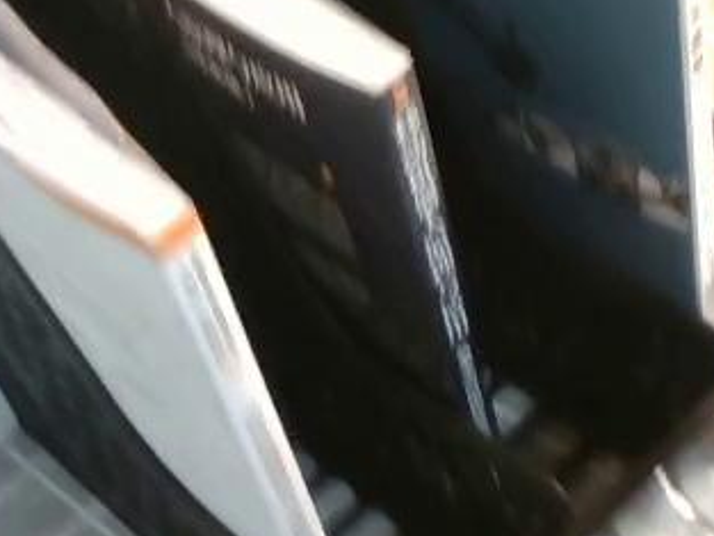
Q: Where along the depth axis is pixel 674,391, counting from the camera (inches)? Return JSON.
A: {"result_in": 20.8}
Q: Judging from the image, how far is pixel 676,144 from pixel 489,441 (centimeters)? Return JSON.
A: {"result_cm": 11.4}
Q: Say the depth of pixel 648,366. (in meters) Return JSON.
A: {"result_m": 0.531}
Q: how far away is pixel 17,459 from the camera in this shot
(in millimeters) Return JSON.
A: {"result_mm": 647}
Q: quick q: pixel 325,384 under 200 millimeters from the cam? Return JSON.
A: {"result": false}
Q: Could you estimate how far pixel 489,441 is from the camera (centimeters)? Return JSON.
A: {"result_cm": 46.5}
